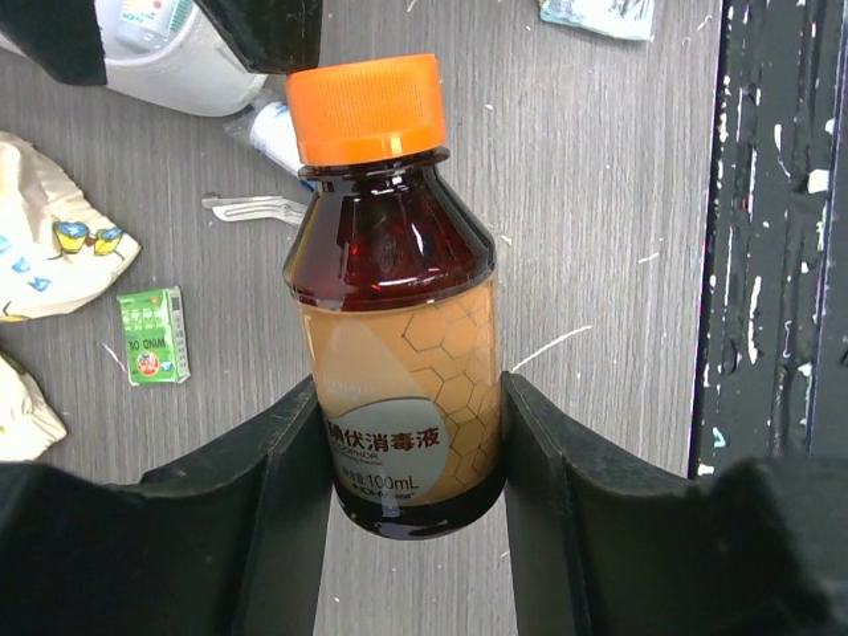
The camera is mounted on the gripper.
**Question:** What's the distance to the small green box located at 151,314 from the camera position (cm)? No need to be exact.
**Answer:** ~32 centimeters.

**Question:** Figure out the length of the small green box located at 151,314. Give it in cm. No need to be exact.
**Answer:** ~6 centimeters.

**Question:** width of the brown bottle located at 390,265 (cm)? No need to be exact.
**Answer:** ~4 centimeters.

**Question:** What does the small green box located at 151,314 measure across (cm)? No need to be exact.
**Answer:** ~4 centimeters.

**Question:** If I'm looking through this camera, how far away is the brown bottle located at 390,265 (cm)? No need to be exact.
**Answer:** ~9 centimeters.

**Question:** What's your best estimate of how long the brown bottle located at 390,265 is (cm)? No need to be exact.
**Answer:** ~10 centimeters.

